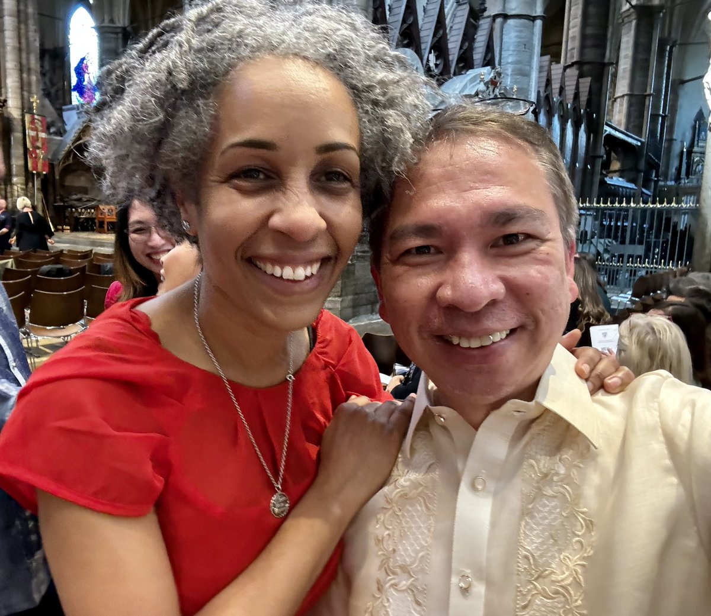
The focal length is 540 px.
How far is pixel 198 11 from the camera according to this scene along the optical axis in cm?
108

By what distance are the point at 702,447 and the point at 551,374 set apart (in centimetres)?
28

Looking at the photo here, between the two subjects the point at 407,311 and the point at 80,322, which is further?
the point at 80,322

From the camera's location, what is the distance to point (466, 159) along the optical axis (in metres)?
1.02

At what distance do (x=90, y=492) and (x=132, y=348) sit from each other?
28 centimetres

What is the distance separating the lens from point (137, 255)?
259 cm

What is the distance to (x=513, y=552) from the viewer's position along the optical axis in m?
1.00

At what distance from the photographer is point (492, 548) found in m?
1.00

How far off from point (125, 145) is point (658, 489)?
4.01 ft

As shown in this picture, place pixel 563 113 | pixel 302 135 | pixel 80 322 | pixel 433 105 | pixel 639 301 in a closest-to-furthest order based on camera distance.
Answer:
pixel 302 135 < pixel 433 105 < pixel 639 301 < pixel 80 322 < pixel 563 113

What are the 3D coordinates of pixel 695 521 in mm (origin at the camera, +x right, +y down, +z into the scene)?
(571, 359, 906)

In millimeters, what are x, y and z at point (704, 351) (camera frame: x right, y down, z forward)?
(1740, 215, 2686)

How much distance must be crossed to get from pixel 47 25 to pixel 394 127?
2444 centimetres

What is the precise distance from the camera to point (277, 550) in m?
1.03

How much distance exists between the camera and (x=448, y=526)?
1.06m

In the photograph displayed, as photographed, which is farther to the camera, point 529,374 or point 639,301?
point 639,301

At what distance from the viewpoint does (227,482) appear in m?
1.04

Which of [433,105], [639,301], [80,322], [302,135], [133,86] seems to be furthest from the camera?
[80,322]

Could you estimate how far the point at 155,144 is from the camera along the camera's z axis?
3.66 feet

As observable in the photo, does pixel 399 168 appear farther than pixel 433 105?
No

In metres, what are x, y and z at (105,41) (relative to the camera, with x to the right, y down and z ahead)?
(-8.66, -9.24, 18.69)

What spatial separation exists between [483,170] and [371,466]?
0.66 metres

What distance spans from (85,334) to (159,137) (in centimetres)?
42
